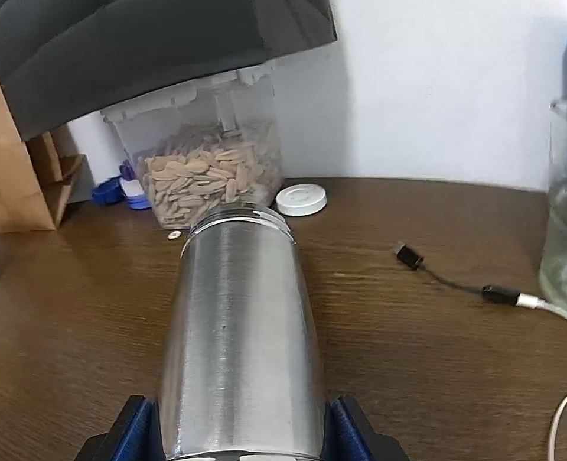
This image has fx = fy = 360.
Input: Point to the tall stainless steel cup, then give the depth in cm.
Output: (238, 349), 9.6 centimetres
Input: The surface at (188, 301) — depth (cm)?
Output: approx. 12.0 centimetres
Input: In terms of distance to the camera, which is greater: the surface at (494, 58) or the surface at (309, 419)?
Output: the surface at (494, 58)
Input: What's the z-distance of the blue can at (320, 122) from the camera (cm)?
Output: blue can not found
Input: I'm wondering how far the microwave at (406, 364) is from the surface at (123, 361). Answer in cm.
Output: microwave not visible
